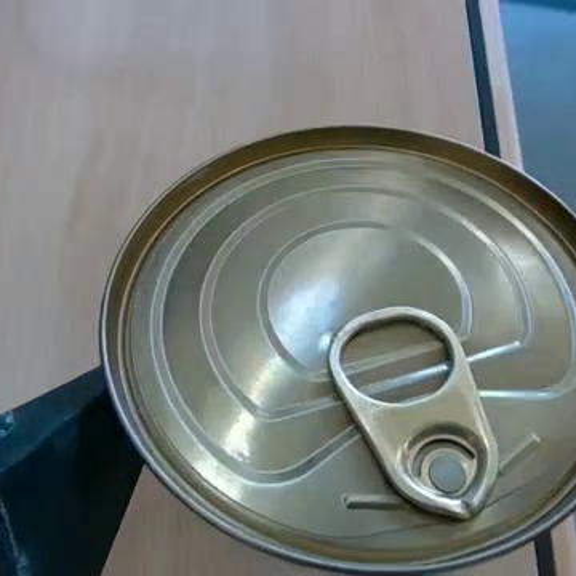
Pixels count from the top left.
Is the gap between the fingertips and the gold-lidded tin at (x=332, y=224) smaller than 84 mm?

Yep

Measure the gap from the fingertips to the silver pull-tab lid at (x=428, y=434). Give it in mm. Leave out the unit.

33

